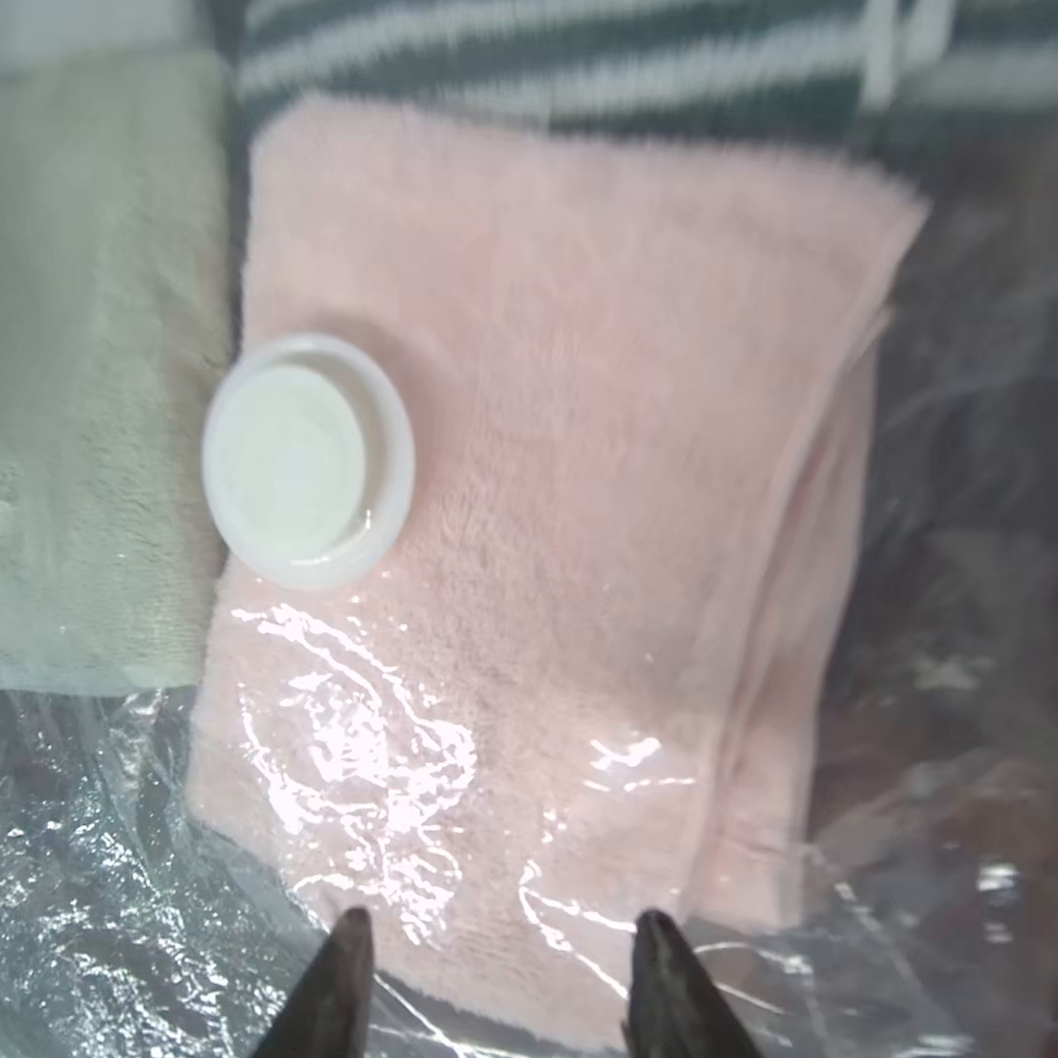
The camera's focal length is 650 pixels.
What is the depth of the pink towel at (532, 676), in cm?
14.1
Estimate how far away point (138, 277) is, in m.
0.171
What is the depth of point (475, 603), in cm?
14.3
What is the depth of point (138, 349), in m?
0.171
